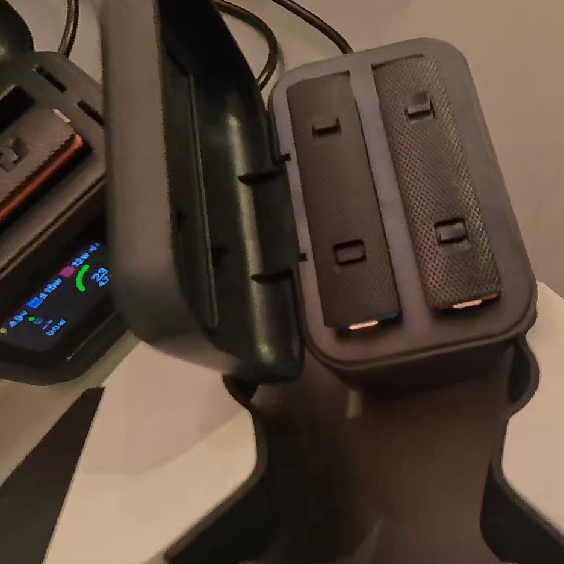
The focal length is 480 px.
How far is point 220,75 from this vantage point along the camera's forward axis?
0.384 feet

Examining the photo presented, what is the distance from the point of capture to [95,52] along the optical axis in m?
0.21

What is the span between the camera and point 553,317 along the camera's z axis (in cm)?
9.7

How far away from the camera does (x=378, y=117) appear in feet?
0.34

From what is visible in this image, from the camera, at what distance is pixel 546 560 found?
5.7 cm

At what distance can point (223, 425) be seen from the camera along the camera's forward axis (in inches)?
3.24

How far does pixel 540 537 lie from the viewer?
57 millimetres

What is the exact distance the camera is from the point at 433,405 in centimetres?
13.0

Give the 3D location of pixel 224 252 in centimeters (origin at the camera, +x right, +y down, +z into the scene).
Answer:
(-0.9, -0.5, 9.2)

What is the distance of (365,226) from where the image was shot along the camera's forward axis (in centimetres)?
9.5
